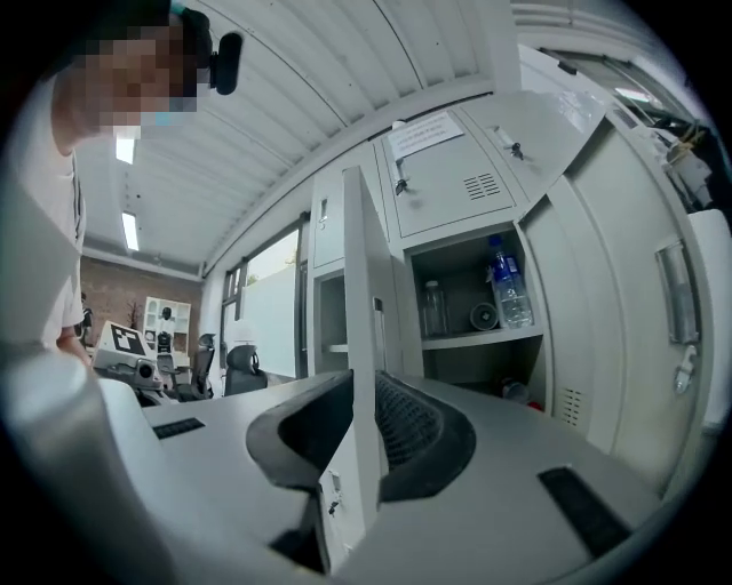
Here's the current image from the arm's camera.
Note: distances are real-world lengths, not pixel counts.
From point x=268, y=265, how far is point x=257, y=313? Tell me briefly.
I'd say 0.71 m.
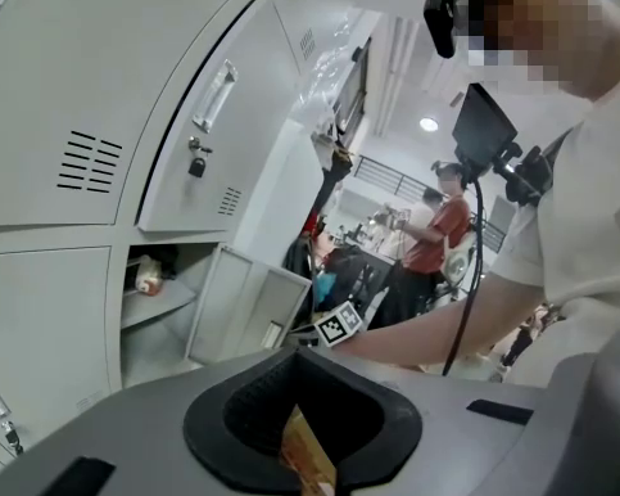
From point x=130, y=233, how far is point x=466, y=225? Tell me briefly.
I'd say 1.59 m.
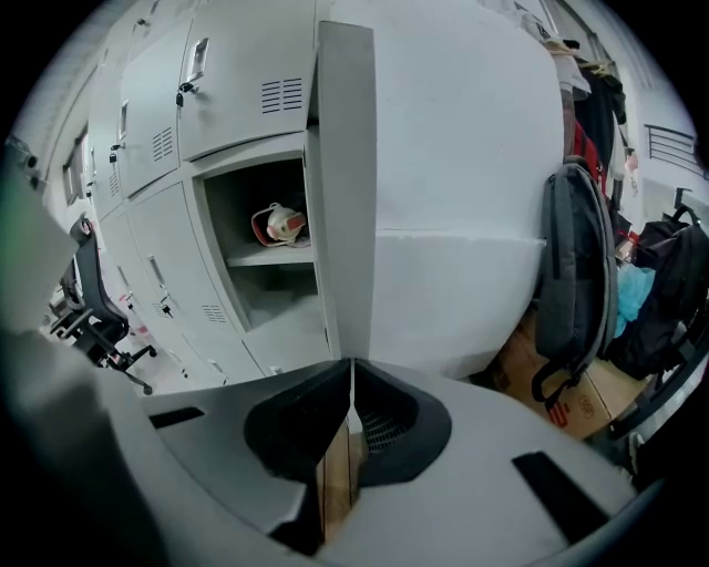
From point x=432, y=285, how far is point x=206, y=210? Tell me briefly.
I'd say 0.49 m.
